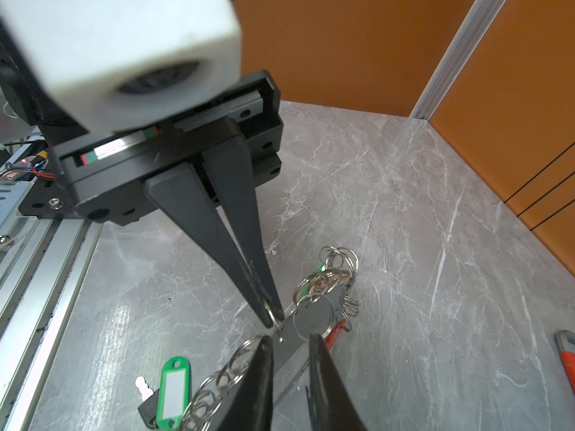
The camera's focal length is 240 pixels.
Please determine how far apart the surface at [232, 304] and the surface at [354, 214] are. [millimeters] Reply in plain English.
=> roughly 225 mm
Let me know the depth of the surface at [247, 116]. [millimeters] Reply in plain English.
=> That's 124 mm.
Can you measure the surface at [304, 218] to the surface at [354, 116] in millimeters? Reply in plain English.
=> I'd say 372 mm.
